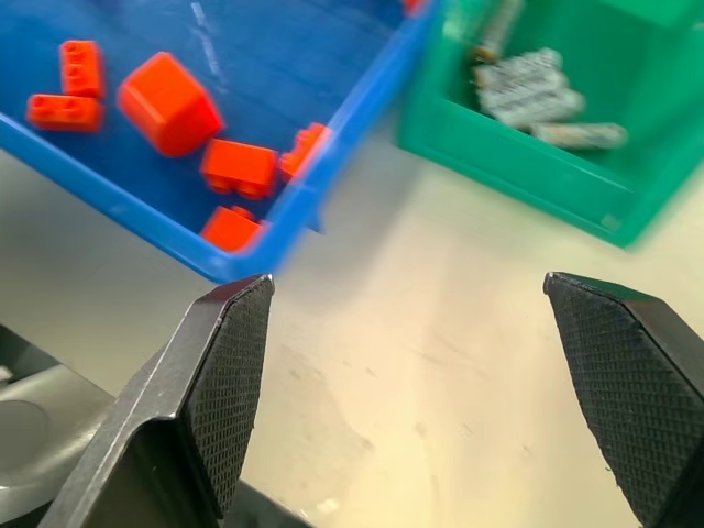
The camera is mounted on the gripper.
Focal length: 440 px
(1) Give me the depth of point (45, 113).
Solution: Approximately 21.2 cm
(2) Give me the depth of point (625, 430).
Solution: Approximately 7.1 cm
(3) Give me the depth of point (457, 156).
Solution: Approximately 21.1 cm
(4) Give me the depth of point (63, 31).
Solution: Approximately 23.8 cm
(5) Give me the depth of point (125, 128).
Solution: Approximately 22.3 cm
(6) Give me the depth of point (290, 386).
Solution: Approximately 19.9 cm
